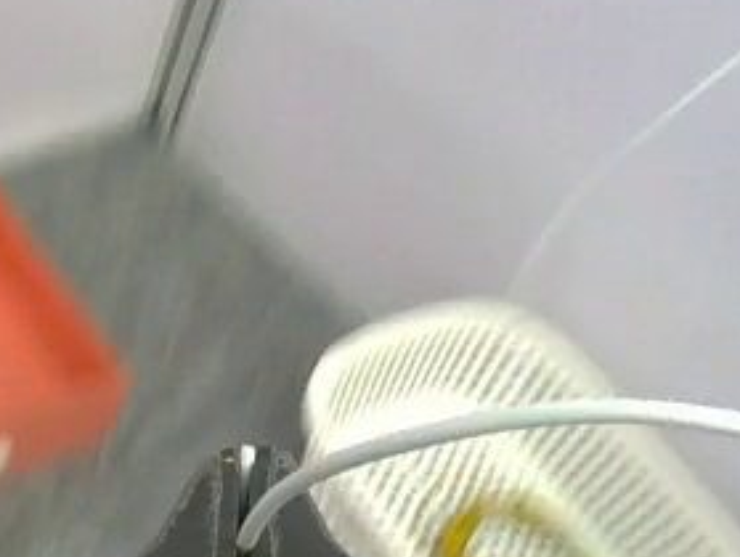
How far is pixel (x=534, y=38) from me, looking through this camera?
It's 730 millimeters away.
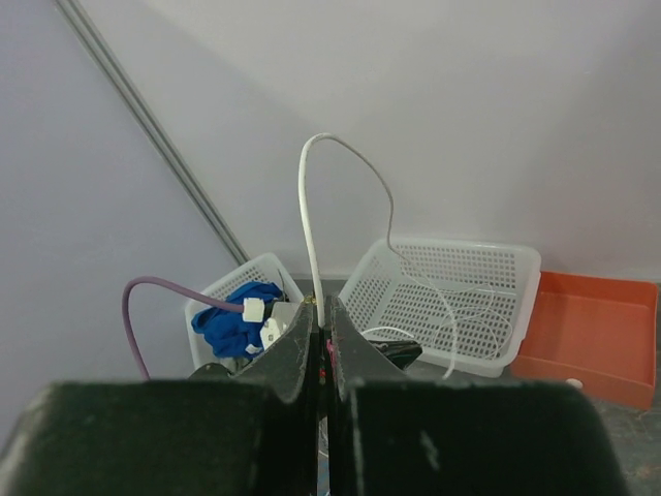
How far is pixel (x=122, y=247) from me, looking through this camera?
It's 877 millimeters away.
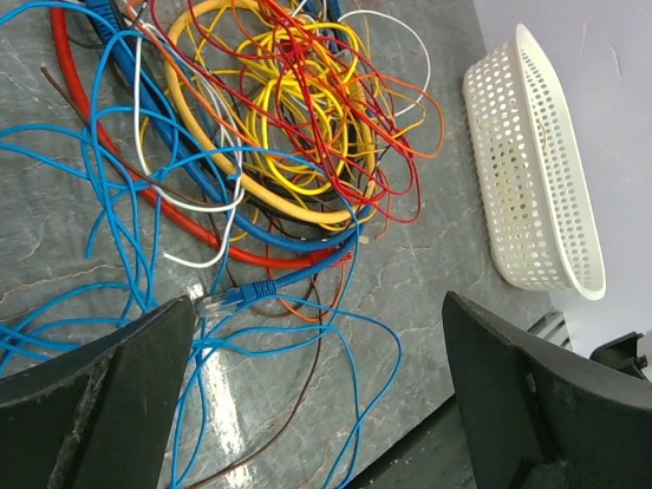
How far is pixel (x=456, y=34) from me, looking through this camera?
It's 657 millimeters away.
